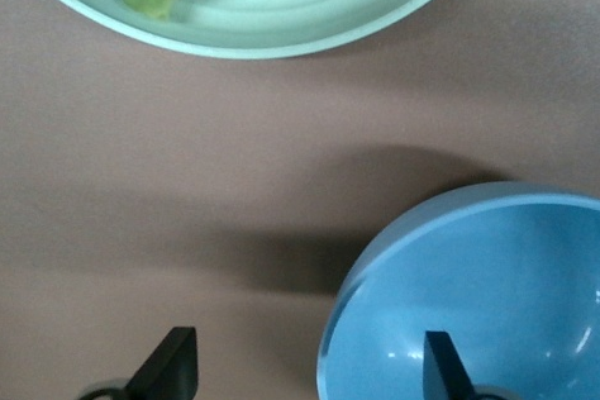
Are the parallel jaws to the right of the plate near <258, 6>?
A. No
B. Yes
B

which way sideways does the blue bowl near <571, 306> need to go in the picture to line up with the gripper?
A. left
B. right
A

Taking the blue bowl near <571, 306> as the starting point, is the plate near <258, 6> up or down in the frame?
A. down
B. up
B

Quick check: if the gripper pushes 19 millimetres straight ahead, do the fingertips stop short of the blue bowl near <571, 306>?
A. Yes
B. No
A

